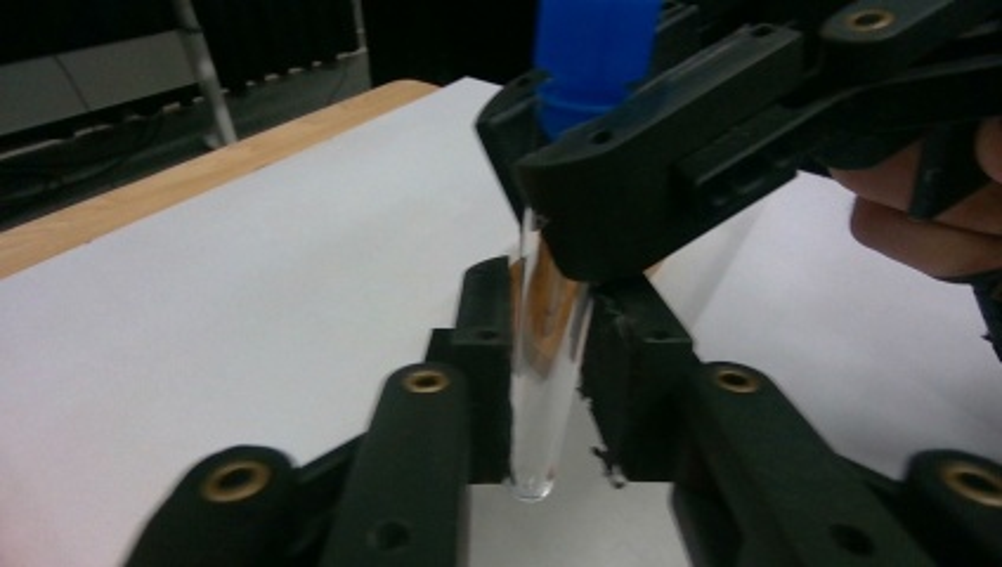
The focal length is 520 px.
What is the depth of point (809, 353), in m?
0.281
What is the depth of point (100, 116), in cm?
177.4
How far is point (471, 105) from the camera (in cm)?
52.8
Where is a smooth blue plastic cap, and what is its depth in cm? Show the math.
Pixel: (594, 31)
Edges: (544, 69), (646, 69)
Apparent span = 646 - 544 = 102 px
True span ~ 1.4 cm
Depth = focal length * true span / apparent span = 520 * 1.4 / 102 = 7.1 cm
